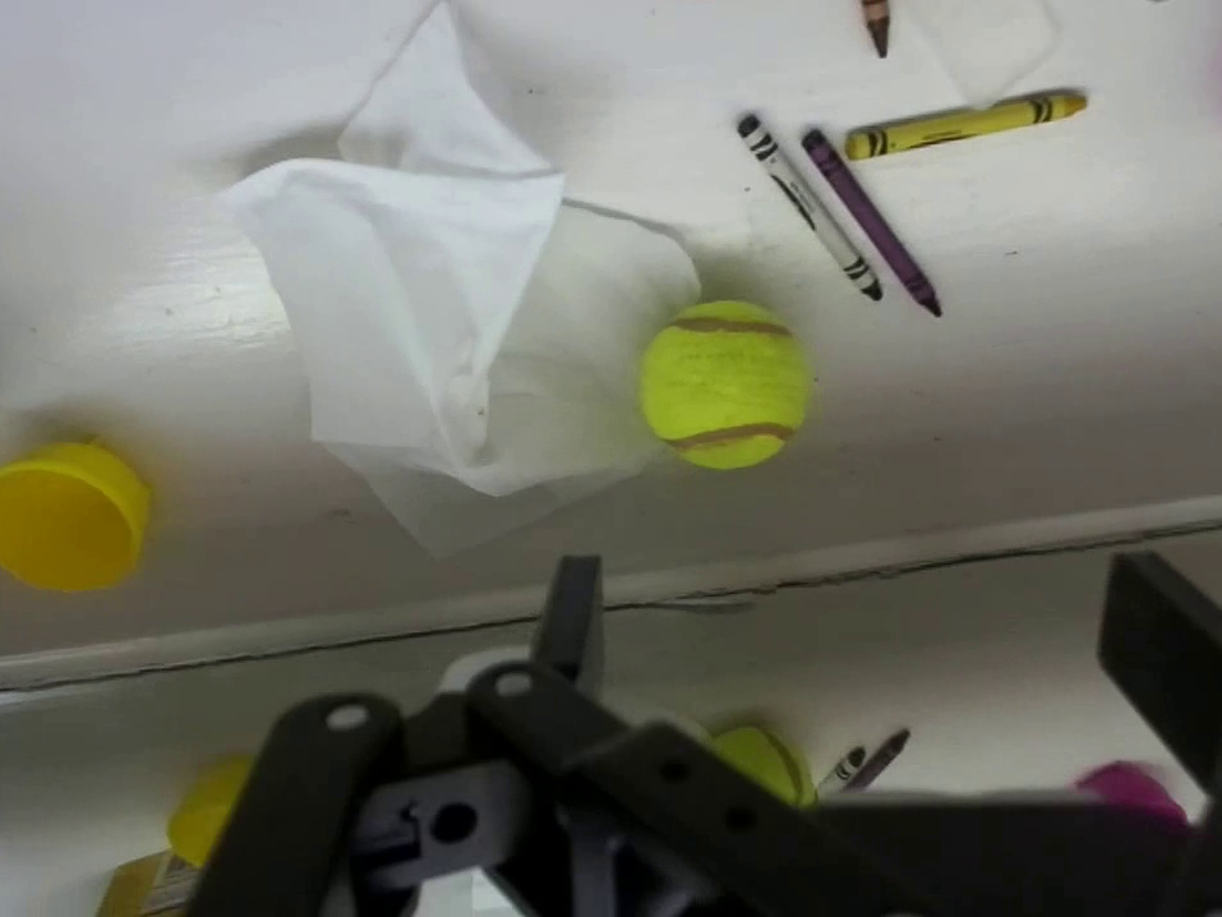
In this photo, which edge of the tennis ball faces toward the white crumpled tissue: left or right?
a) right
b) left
b
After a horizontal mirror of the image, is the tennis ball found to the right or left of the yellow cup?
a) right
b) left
b
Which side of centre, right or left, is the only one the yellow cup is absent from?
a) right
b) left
a
